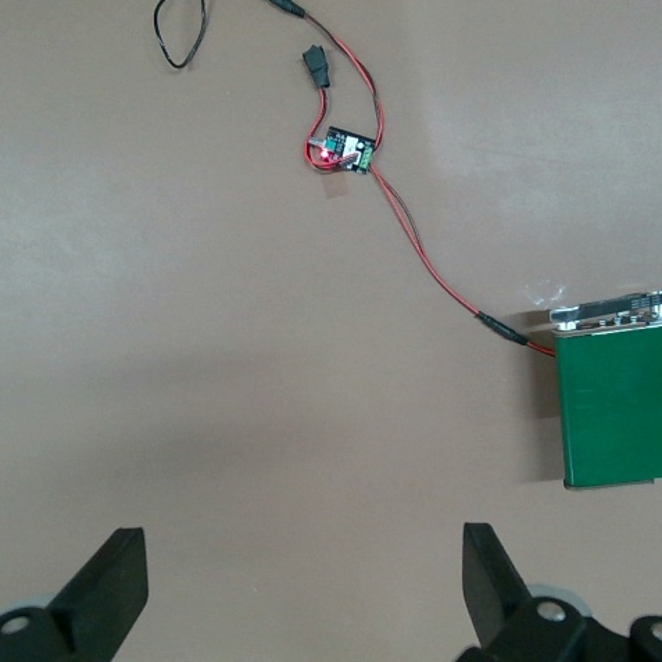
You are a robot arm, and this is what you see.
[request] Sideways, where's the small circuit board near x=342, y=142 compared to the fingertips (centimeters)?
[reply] Right 1.0 centimeters
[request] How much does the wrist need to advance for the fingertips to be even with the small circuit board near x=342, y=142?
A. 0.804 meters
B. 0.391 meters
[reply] B. 0.391 meters
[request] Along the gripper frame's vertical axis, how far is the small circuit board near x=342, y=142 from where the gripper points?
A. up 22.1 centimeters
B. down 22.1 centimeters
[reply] A. up 22.1 centimeters
